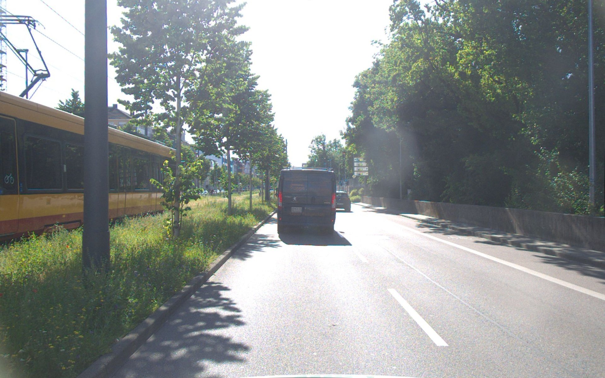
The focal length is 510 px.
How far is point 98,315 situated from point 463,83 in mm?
22583

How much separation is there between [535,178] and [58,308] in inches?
701

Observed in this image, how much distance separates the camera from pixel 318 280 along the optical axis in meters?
8.62

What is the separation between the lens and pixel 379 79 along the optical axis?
31.2m

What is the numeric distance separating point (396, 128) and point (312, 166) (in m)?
21.1

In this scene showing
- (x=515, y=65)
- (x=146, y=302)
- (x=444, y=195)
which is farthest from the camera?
(x=444, y=195)

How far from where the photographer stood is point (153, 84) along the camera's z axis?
1202 cm

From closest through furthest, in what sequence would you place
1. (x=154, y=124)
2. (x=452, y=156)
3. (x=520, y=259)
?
1. (x=520, y=259)
2. (x=154, y=124)
3. (x=452, y=156)

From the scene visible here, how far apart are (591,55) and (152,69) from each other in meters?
11.8

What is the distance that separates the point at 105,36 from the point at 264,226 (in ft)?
44.3

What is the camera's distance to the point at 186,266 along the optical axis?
816 cm

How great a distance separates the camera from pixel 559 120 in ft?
55.1

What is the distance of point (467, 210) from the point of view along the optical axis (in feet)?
74.4

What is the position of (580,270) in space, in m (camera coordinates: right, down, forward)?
(5.42, 1.60, 10.11)

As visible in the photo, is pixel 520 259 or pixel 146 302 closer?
pixel 146 302

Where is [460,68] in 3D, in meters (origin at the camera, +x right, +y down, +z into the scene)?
(6.71, -4.90, 22.30)

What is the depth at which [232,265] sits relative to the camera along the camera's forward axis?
1017 cm

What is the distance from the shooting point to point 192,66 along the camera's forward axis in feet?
38.3

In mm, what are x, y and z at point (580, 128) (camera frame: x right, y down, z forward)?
(8751, -1736, 16302)

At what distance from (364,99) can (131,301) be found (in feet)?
147

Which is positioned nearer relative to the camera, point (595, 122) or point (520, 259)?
point (520, 259)

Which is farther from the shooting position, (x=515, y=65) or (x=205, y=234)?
(x=515, y=65)

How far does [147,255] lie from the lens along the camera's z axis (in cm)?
860
